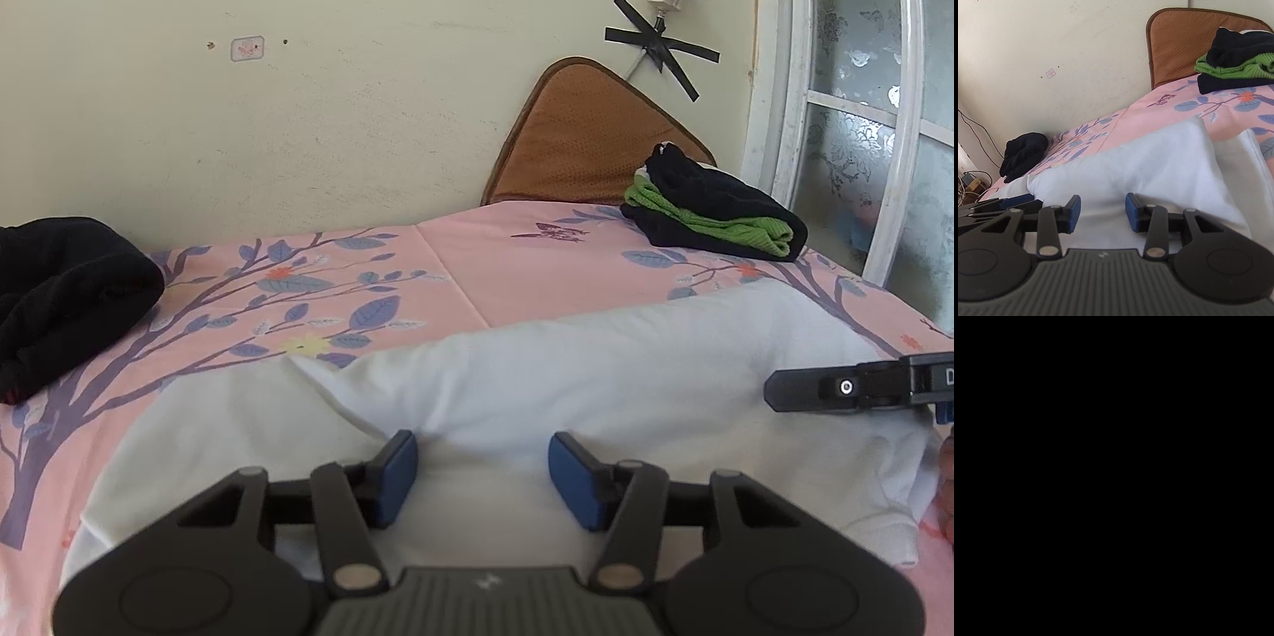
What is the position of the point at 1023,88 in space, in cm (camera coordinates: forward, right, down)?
(56.7, -32.9, -25.4)

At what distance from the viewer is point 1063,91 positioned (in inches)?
21.53

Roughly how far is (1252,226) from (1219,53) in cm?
29.8

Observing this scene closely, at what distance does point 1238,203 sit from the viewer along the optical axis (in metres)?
0.115

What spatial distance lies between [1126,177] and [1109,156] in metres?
0.030

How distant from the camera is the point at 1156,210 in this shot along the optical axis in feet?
0.311

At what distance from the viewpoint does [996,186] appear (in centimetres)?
58.6

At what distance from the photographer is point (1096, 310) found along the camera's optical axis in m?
0.034

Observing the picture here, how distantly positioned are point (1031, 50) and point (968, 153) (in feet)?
1.986

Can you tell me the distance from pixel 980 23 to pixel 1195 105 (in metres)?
0.797

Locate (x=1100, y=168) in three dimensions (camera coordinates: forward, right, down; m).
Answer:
(0.180, -0.015, 0.010)

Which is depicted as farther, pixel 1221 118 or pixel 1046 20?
pixel 1046 20

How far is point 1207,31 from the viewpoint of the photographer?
0.326 m

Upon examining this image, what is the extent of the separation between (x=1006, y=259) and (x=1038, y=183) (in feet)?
0.770

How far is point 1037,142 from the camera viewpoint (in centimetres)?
53.1

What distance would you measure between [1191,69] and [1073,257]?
473 millimetres

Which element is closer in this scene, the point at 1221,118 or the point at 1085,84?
the point at 1221,118

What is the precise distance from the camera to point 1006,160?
1.738ft

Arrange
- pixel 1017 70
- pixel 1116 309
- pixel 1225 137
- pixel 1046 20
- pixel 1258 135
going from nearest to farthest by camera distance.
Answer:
pixel 1116 309, pixel 1258 135, pixel 1225 137, pixel 1046 20, pixel 1017 70

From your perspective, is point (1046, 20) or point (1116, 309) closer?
point (1116, 309)

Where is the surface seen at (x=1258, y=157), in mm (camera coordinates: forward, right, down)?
(130, 131, -1)

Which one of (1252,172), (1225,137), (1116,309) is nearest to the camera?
(1116,309)

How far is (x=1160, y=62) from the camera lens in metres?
0.414
